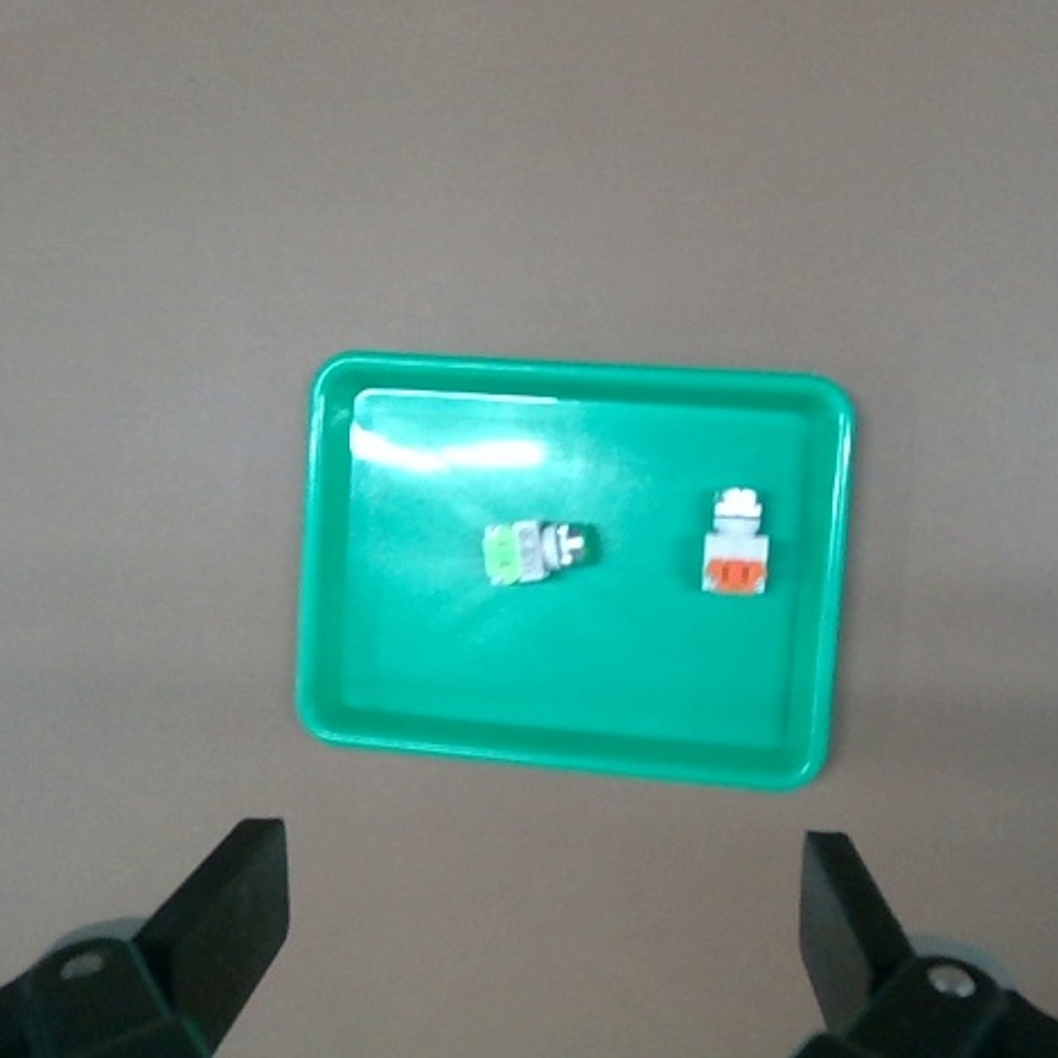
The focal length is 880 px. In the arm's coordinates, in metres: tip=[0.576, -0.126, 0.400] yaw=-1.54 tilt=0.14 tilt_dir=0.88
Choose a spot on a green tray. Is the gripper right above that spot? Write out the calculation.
Green tray: pixel (610, 664)
Going straight down, the gripper lands at: (650, 646)
Gap right in the picture ≈ -0.026 m
Gap up in the picture ≈ -0.012 m
Picture right, in the arm's axes = (cos(yaw), sin(yaw)) = (cos(-1.54), sin(-1.54)) = (0.031, -1.000)
Picture up, in the arm's axes = (-sin(yaw), cos(yaw)) = (1.000, 0.031)
Move = gap right × picture right + gap up × picture up = -0.026 × (0.031, -1.000) + (-0.012) × (1.000, 0.031) = (-0.013, 0.026) m
Target = tip + move = (0.576, -0.126) + (-0.013, 0.026) = (0.563, -0.100) m
Length of the move = √((-0.013)² + 0.026²) = 0.029 m
Lined up (within 0.02 m)? 0.029 ≥ 0.02, so no
